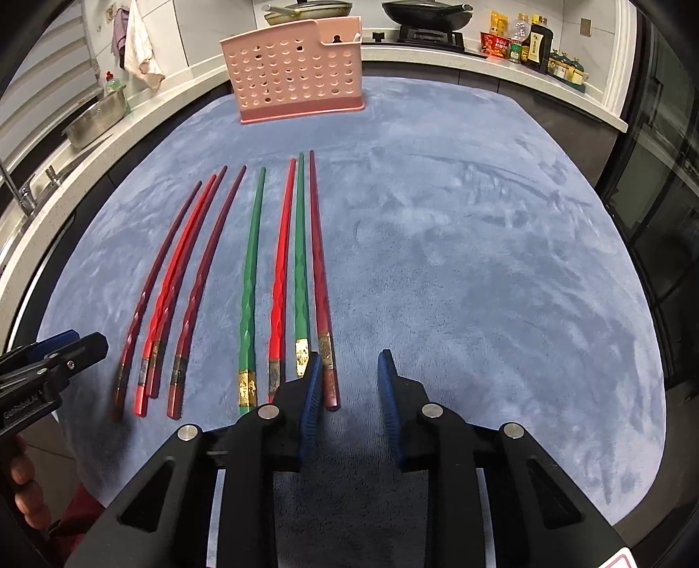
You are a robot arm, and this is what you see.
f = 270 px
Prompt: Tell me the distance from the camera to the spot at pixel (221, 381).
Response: Its depth is about 0.135 metres.

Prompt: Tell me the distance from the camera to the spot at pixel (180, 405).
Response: Its depth is about 0.126 metres.

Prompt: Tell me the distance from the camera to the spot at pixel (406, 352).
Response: Its depth is about 0.138 metres.

